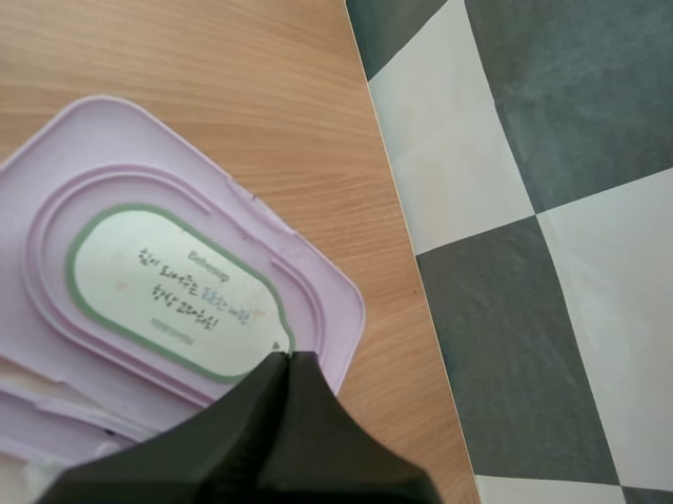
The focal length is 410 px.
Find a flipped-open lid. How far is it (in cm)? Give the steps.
Position in the image: (168, 293)
Endpoints: (80, 391), (242, 188)
Apparent span = √((242 - 80)² + (391 - 188)²) = 260 px
Actual span ≈ 11.6 cm
Distance from the camera = focal length × actual span / apparent span = 410 × 11.6 / 260 = 18.3 cm
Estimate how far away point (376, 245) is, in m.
0.27
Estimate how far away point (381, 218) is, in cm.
27.5
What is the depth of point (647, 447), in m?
0.20
